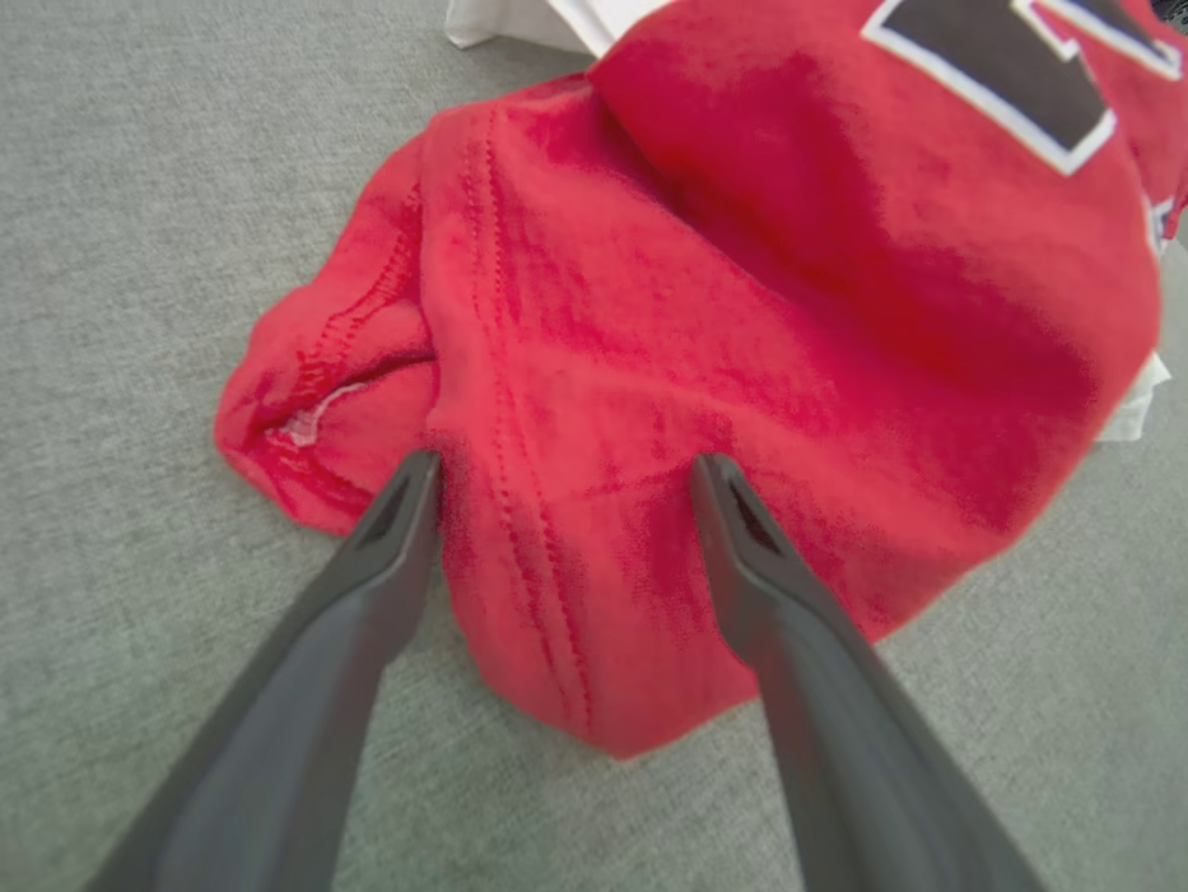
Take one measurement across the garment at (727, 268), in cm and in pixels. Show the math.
Actual span ≈ 13.2 cm
Endpoints: (520, 93), (1028, 524)
Span in pixels = √((1028 - 520)² + (524 - 93)²) = 666 px
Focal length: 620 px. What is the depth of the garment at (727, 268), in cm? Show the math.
Distance from the camera = focal length × actual span / span in pixels = 620 × 13.2 / 666 = 12.3 cm
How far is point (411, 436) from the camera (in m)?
0.111
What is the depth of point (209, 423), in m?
0.111
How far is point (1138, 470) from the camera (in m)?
0.221
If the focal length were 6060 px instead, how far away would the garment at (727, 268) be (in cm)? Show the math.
Distance from the camera = focal length × actual span / span in pixels = 6060 × 13.2 / 666 = 120.1 cm
